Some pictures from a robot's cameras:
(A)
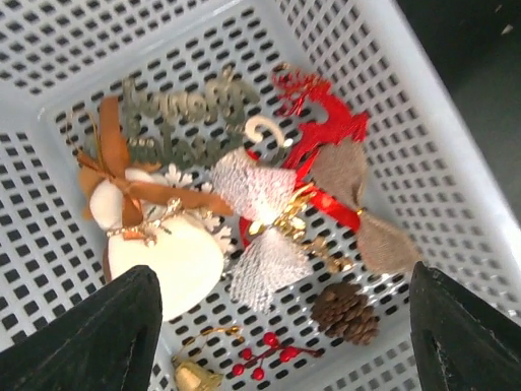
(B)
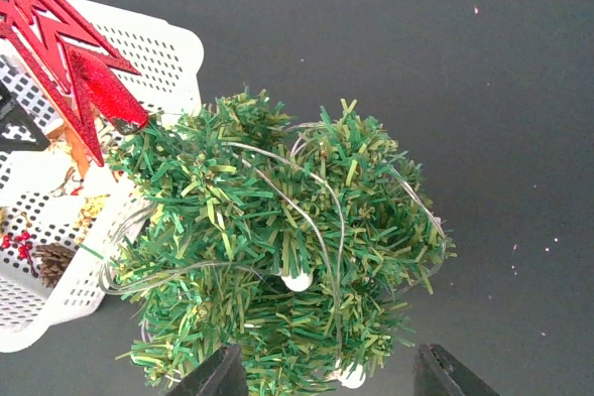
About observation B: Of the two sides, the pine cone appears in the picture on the left.
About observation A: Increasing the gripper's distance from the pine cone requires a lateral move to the left.
